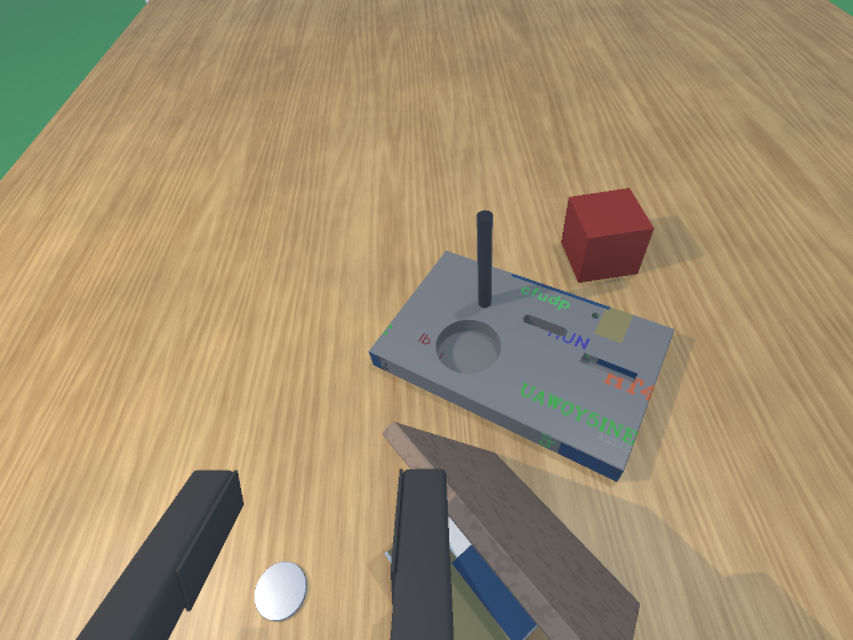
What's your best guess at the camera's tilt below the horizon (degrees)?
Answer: 52
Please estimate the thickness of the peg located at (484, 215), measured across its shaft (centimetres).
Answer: 0.7
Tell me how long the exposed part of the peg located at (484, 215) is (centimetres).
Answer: 6.2
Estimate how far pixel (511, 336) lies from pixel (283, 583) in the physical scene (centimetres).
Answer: 15.3
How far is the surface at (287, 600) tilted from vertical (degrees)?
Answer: 90
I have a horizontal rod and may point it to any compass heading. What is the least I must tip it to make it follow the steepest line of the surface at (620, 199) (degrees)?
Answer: 0
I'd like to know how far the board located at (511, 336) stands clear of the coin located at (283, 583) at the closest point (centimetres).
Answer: 9.8
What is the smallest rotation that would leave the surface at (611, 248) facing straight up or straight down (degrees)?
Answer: 90
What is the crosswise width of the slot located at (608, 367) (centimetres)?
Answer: 0.6
